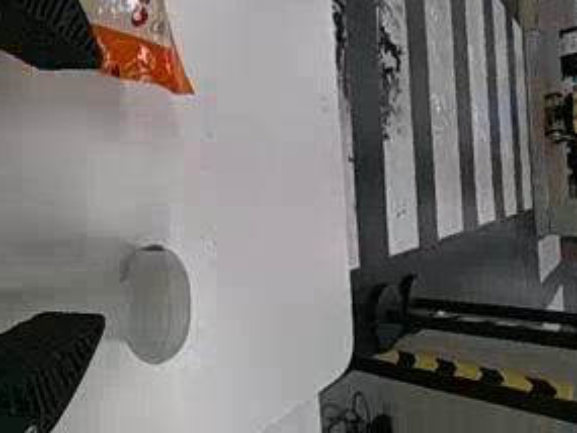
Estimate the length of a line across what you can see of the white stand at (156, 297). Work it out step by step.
Physical size ≈ 7.0 cm
Endpoints: (153, 245), (161, 362)
Apparent size = sqrt((161 - 153)^2 + (362 - 245)^2) = 117 px
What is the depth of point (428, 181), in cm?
279.5
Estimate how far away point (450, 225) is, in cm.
307.2
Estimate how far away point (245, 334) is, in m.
0.392
